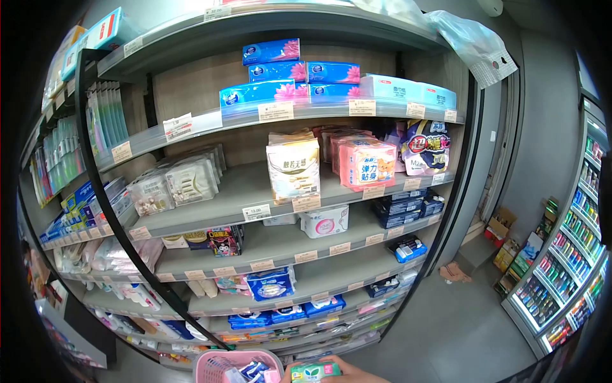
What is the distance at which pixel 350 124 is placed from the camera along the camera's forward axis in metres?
0.665

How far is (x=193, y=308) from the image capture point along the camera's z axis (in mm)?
487

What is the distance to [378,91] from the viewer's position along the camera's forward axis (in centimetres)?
37.6

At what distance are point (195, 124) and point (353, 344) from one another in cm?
152.7

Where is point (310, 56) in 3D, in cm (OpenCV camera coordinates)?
(-2.1, -49.1, 53.7)

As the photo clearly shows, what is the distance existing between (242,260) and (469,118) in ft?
2.327

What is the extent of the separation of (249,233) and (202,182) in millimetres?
212

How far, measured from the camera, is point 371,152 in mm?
368

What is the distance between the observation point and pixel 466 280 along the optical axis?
149.8 centimetres

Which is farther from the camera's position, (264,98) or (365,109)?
(365,109)

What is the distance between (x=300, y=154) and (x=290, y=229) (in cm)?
27.3

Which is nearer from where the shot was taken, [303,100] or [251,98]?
[251,98]

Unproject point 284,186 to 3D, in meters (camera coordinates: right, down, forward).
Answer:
(-0.058, -0.026, 0.355)

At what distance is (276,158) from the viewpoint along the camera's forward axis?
325 millimetres

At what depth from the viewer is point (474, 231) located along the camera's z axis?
1742 mm

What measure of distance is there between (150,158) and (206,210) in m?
0.399

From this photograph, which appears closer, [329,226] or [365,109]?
[365,109]

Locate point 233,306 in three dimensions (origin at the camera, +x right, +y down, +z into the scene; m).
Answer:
(-0.263, 0.336, 0.516)

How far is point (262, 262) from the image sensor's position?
0.431 metres

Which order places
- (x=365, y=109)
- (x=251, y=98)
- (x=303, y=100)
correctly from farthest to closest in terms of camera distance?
(x=303, y=100) > (x=365, y=109) > (x=251, y=98)

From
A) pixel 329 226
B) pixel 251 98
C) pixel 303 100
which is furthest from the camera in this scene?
pixel 329 226

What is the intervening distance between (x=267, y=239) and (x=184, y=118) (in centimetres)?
36.7

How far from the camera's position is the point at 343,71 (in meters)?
0.399
